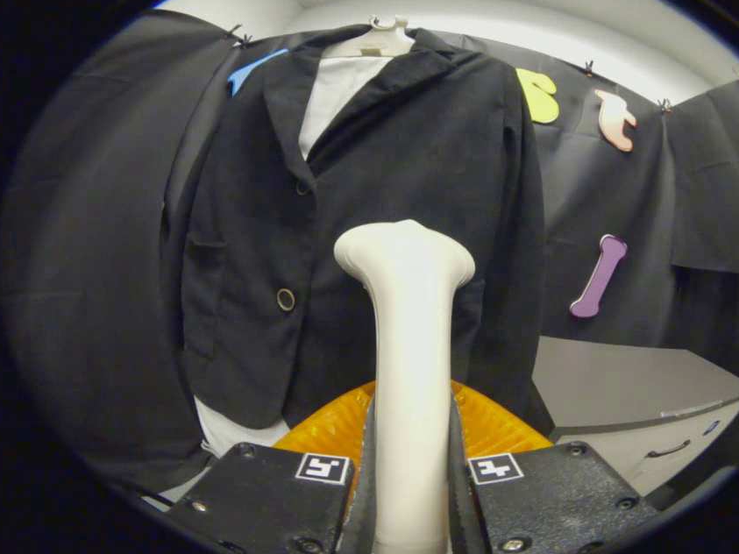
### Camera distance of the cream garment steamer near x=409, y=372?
Approximately 11.1 centimetres.

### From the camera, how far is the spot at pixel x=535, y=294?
Approximately 25.5 centimetres.

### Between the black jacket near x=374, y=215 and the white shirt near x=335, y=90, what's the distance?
Approximately 20.2 centimetres.

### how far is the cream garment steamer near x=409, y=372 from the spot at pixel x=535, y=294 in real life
Approximately 21.2 centimetres.

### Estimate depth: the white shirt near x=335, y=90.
Approximately 26.9 centimetres.

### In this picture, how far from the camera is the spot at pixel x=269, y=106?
Approximately 24.2 centimetres.

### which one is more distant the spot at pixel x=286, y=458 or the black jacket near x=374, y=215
The black jacket near x=374, y=215.

